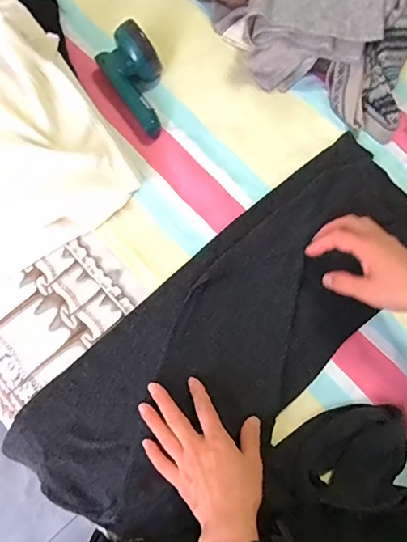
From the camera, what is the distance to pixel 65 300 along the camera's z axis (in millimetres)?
541

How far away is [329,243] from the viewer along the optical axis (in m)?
0.49

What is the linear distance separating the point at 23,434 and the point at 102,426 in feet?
0.29

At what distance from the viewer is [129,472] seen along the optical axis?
0.47 metres

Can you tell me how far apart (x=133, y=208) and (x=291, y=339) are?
26.0 cm

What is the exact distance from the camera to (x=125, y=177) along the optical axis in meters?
0.56

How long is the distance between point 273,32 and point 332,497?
0.56m

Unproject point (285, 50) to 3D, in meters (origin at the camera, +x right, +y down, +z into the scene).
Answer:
(0.109, -0.292, 0.631)

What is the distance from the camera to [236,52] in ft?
2.24

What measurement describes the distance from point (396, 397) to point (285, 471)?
15.8cm

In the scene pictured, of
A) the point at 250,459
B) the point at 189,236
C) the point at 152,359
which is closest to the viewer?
the point at 250,459

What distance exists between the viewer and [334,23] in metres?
0.61

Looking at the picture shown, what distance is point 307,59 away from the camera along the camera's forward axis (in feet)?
2.11

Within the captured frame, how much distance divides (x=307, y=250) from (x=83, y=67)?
16.53 inches

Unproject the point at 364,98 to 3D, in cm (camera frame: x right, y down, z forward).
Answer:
(21.9, -23.3, 63.8)

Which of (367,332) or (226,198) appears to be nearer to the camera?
(367,332)

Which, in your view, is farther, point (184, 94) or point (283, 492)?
point (184, 94)

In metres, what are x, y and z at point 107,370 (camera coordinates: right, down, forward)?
(-0.111, 0.114, 0.510)

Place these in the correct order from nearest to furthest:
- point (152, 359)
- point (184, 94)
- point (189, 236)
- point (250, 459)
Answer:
point (250, 459), point (152, 359), point (189, 236), point (184, 94)

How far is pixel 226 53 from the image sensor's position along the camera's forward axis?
68.4 centimetres

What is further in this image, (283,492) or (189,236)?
(189,236)

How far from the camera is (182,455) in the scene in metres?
0.45

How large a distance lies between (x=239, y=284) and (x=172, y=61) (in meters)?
0.35
